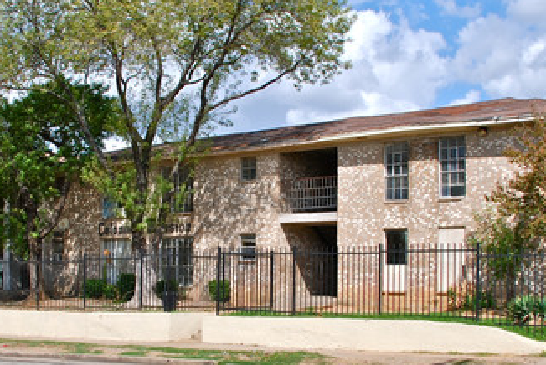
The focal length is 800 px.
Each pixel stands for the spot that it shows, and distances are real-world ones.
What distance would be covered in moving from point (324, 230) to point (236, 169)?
412 cm

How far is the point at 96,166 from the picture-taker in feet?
102

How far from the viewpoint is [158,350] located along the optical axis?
19.4 metres

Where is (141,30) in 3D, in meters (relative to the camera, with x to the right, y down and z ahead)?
(-4.17, -4.76, 25.50)

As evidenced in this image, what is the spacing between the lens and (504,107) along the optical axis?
26142mm

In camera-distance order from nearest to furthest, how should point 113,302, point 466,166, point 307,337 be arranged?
point 307,337, point 466,166, point 113,302

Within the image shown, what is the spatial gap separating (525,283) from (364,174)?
21.9 feet

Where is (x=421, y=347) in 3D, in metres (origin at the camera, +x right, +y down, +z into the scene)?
(3.43, 3.82, 18.33)

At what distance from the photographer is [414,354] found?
17849mm

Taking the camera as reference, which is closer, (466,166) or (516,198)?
(516,198)

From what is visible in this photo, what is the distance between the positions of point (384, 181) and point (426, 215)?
6.24 feet

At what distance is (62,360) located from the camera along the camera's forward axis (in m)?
19.0

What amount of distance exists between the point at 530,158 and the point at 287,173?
446 inches

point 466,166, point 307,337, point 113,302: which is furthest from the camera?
point 113,302

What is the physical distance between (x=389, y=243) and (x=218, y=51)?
29.2 ft

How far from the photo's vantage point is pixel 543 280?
21016 mm

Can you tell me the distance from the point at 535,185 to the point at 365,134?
23.9ft

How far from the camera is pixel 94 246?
116ft

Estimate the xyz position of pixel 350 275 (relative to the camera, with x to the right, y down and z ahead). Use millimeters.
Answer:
(2621, 3143, 26822)

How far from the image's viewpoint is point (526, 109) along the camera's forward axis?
24.9 metres

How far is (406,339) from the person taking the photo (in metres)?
18.6

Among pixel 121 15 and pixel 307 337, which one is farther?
pixel 121 15
